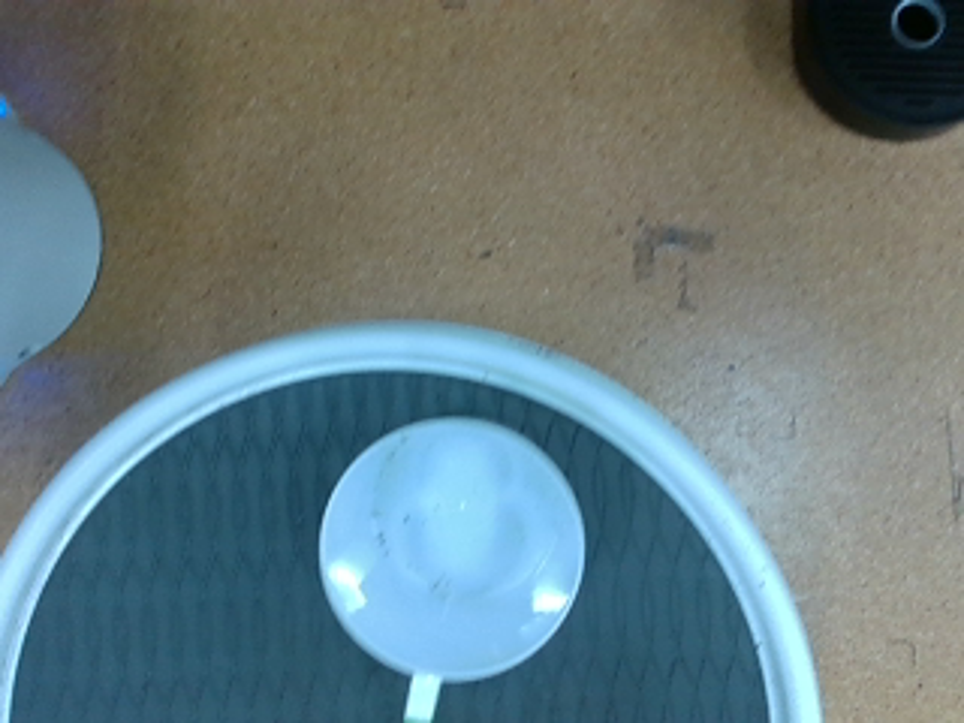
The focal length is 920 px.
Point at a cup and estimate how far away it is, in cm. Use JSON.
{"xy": [453, 537], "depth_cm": 32.3}
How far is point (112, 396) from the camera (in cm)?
51.5
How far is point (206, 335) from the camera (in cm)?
51.6
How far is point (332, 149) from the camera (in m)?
0.52
